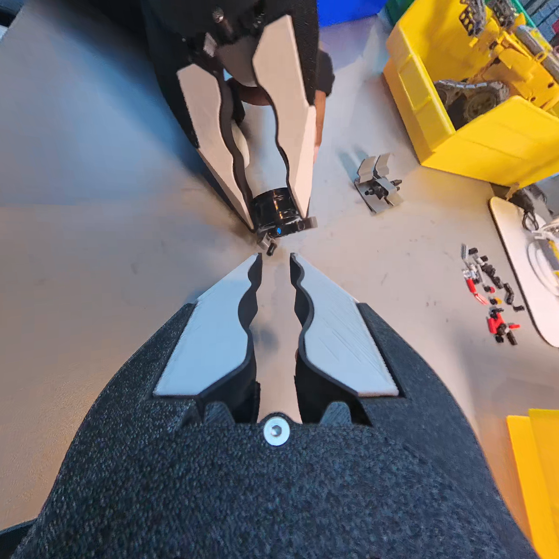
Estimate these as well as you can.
(1) Measured from the camera, is the spot at (x=154, y=121) farther than the spot at (x=503, y=111)? Answer in JSON.
Solution: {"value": false}
(2) Is the spot at (x=364, y=179) further away from the camera than the spot at (x=212, y=7)? Answer in JSON.
Solution: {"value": true}
(3) Need the camera-distance difference: the spot at (x=377, y=26) minus the spot at (x=128, y=326). (Unit: inches) A rough figure will do. Answer in JSON.
Solution: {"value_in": 12}
(4) Roughly how far is the spot at (x=503, y=111) from the spot at (x=154, y=121) in the actual scene? (Unit: inches) A rough figure will do. Answer in JSON.
Solution: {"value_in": 13}
(5) Distance, the spot at (x=500, y=120) to the spot at (x=364, y=179)? (Unit: inches) A rough figure will do. Answer in JSON.
Solution: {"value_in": 6}
